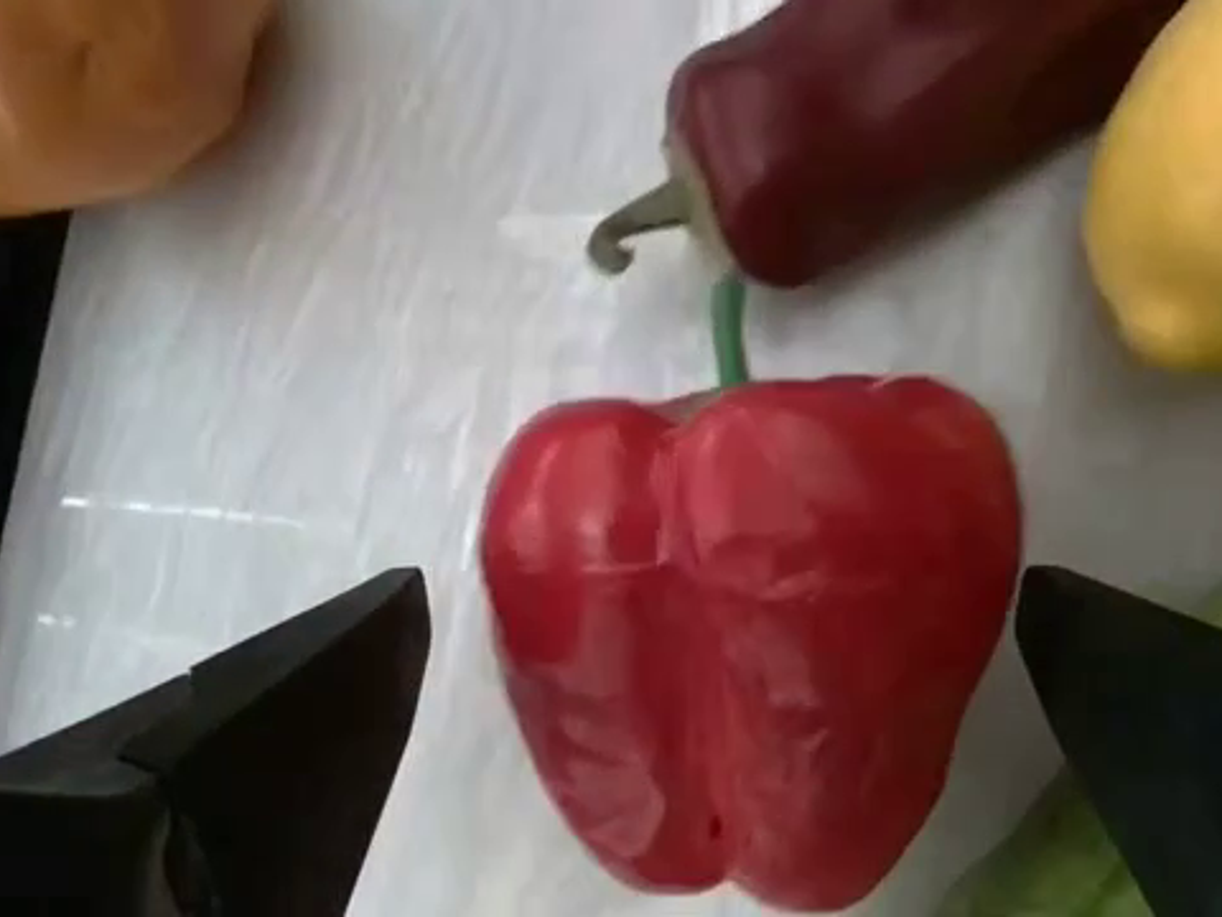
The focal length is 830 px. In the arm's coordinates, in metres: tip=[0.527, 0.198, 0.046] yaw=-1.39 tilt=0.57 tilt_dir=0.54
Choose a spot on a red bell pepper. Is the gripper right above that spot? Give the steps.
Red bell pepper: at (754, 625)
Going straight down, the gripper lands at: (723, 610)
Gap right in the picture ≈ 0.007 m
Gap up in the picture ≈ -0.001 m
Picture right, in the arm's axes = (cos(yaw), sin(yaw)) = (cos(-1.39), sin(-1.39)) = (0.180, -0.984)
Picture up, in the arm's axes = (-sin(yaw), cos(yaw)) = (0.984, 0.180)
Move = gap right × picture right + gap up × picture up = 0.007 × (0.180, -0.984) + (-0.001) × (0.984, 0.180) = (0.000, -0.007) m
New position = tip + move = (0.527, 0.198) + (0.000, -0.007) = (0.527, 0.191) m
Distance to move = √(0.000² + (-0.007)²) = 0.007 m
Lined up (within 0.02 m)? 0.007 < 0.02, so yes
